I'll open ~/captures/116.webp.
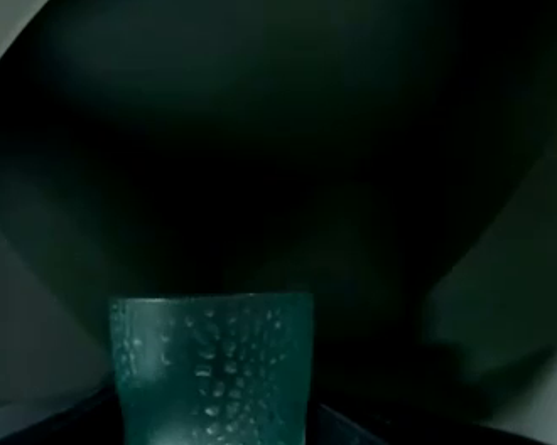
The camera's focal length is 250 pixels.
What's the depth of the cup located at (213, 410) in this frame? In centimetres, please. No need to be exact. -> 6
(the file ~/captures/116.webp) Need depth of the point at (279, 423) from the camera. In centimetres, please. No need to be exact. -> 7
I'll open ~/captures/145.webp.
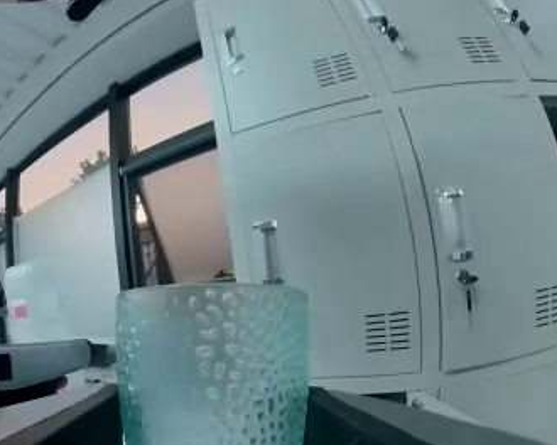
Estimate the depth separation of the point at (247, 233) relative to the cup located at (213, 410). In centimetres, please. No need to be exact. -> 38
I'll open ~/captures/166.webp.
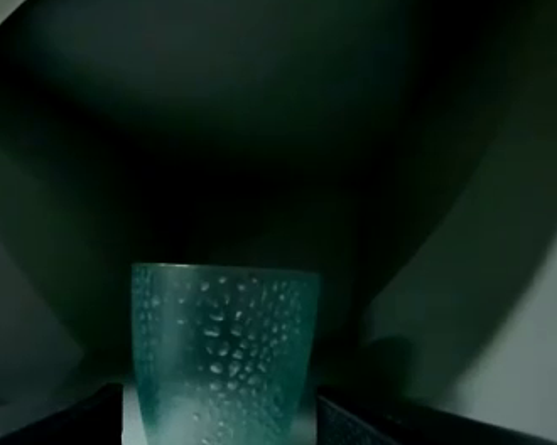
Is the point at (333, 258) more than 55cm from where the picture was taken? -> no
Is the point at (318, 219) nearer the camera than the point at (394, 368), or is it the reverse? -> point at (394, 368)
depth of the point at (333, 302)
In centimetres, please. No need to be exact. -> 38
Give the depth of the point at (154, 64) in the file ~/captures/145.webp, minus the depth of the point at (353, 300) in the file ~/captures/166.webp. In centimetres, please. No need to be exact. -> 111
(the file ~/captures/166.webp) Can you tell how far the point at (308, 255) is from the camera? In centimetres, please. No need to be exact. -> 39
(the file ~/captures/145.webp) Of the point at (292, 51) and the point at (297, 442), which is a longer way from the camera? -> point at (292, 51)
